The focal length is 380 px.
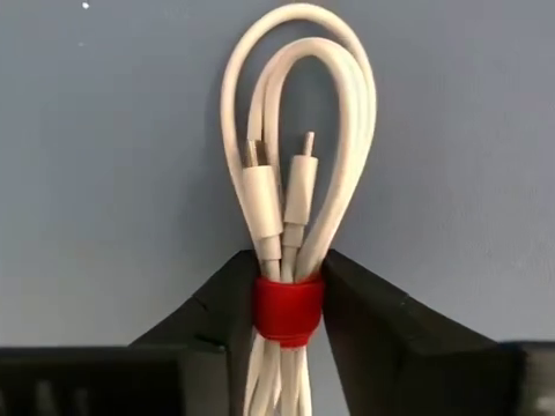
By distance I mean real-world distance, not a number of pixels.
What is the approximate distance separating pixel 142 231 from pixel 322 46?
0.069 m

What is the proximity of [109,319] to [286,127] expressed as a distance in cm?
7.8

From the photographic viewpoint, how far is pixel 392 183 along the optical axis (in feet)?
0.336

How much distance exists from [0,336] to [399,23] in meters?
0.149

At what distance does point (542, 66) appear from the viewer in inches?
3.78

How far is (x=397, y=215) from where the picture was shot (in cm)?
10.4

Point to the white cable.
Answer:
(289, 173)

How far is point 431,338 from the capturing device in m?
0.062

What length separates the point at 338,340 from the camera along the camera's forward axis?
0.090 metres

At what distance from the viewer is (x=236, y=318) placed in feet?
0.225

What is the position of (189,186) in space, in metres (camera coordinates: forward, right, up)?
(0.103, -0.025, 0.006)

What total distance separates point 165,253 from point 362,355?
6.1 centimetres

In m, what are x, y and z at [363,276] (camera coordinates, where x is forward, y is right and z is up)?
(0.086, 0.019, -0.015)

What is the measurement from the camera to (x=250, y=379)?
0.106 metres

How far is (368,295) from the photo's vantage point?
0.253ft
